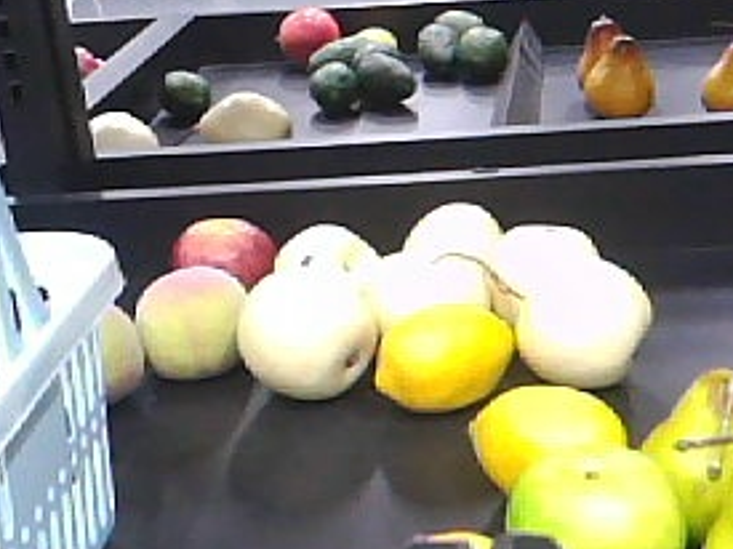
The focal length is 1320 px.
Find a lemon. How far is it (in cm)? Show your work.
Pixel: (443, 358)
Edges: (377, 358), (510, 358)
Size in the image = 510 - 377 = 133 px
True size ~ 8.0 cm
Depth = focal length * true size / size in the image = 1320 * 8.0 / 133 = 79.4 cm
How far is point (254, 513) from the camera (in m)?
0.70
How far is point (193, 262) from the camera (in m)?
0.92
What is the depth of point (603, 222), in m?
1.03
